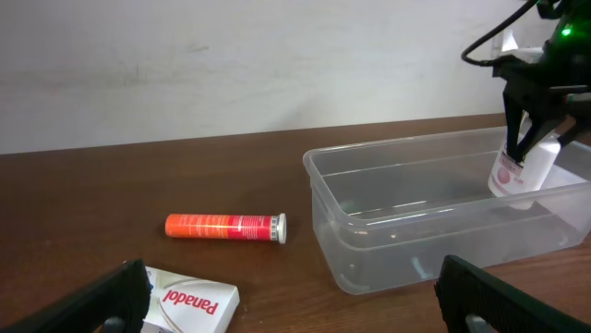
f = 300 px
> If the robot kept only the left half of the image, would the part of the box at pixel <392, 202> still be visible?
No
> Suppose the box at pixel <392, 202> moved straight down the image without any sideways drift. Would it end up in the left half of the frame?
No
